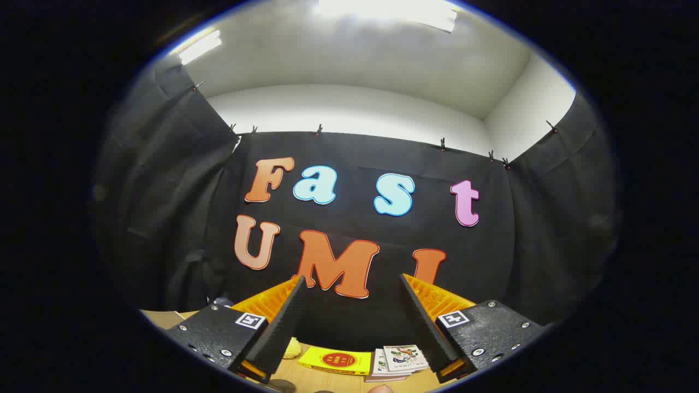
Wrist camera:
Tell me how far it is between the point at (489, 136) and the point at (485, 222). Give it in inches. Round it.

73 in.

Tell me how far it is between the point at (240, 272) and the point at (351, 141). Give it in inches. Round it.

44 in.

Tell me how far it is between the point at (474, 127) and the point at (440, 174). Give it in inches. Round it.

64 in.

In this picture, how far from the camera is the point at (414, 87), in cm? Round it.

165 cm.

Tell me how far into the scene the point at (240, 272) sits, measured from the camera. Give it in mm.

796 mm.

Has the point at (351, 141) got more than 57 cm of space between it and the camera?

Yes.

